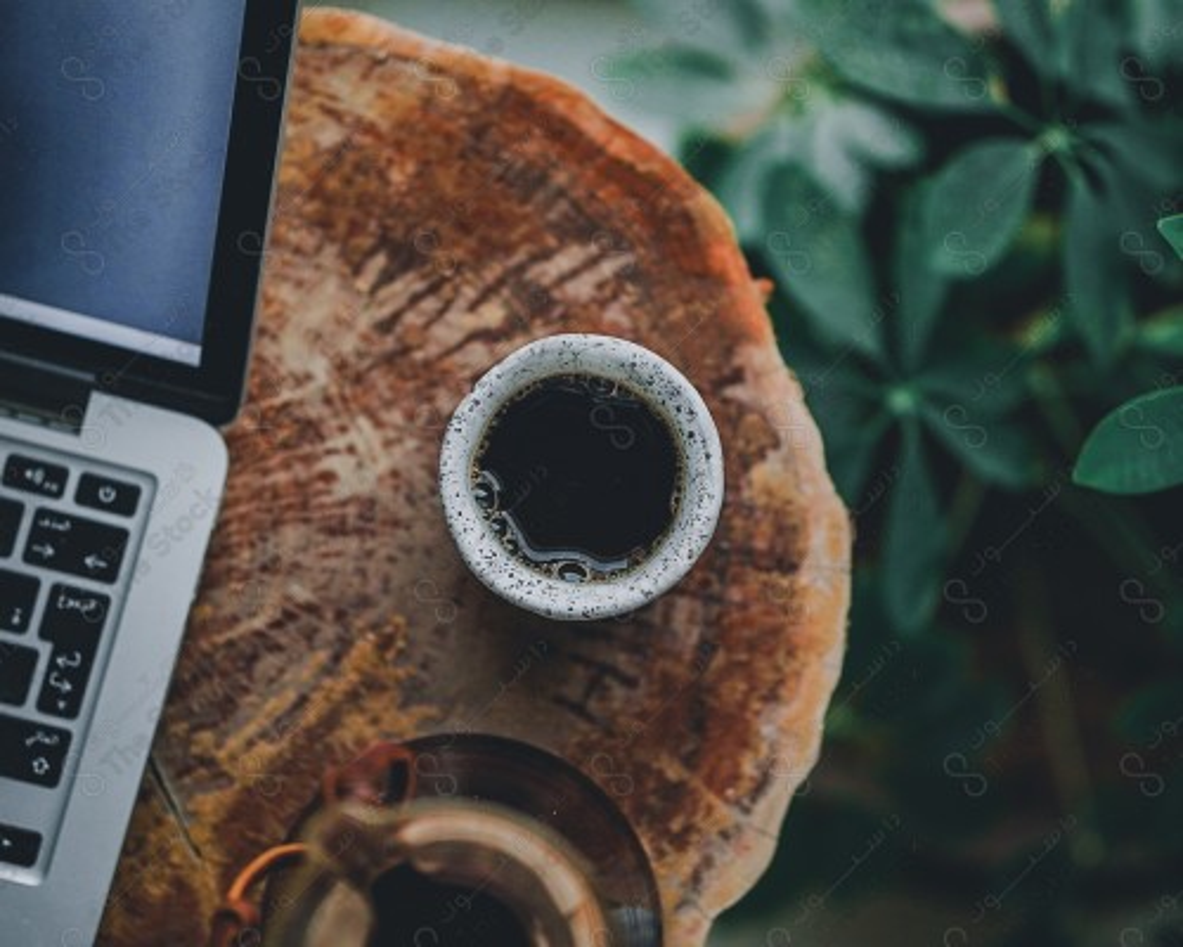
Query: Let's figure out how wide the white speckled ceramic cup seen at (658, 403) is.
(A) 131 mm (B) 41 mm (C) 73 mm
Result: (C) 73 mm
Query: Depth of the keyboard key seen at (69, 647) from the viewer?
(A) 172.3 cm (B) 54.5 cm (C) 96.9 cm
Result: (B) 54.5 cm
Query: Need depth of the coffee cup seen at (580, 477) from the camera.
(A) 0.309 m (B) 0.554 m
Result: (B) 0.554 m
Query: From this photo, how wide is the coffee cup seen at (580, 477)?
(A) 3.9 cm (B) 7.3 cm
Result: (B) 7.3 cm
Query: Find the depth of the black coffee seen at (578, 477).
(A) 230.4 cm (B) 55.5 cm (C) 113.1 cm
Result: (B) 55.5 cm
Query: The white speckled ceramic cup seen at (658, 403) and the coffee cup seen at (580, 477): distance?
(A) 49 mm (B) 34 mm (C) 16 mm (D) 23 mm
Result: (B) 34 mm
